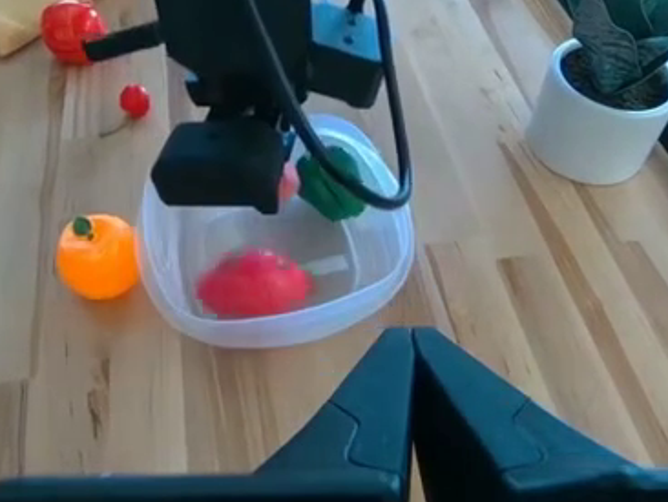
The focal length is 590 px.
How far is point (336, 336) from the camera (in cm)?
39.2
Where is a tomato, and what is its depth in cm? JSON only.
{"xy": [70, 19], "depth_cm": 50.9}
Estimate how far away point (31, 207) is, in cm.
44.2
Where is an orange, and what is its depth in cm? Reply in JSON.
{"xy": [99, 241], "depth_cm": 37.3}
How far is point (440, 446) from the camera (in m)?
0.080
